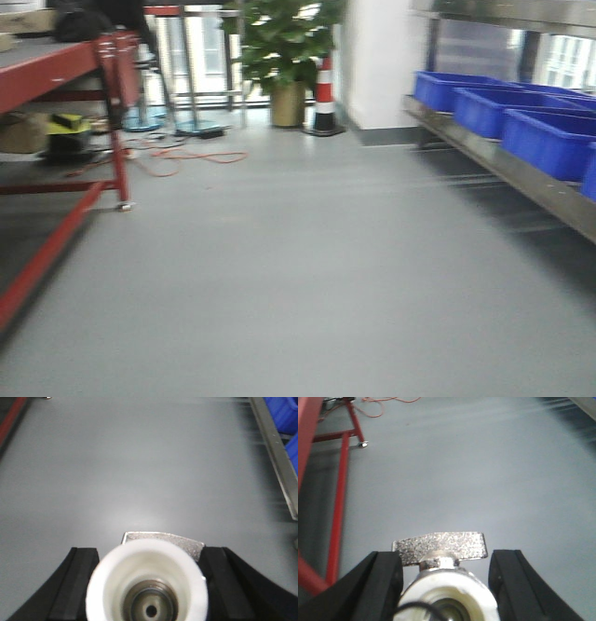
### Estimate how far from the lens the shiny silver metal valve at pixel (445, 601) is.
0.20 meters

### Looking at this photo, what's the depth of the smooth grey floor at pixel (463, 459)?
1.78 meters

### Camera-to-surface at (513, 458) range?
1.76 meters

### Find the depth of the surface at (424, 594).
0.20 meters

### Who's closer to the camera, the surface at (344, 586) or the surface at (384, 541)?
the surface at (344, 586)

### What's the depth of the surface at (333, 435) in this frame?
1.76 meters

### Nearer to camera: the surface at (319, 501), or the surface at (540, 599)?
the surface at (540, 599)

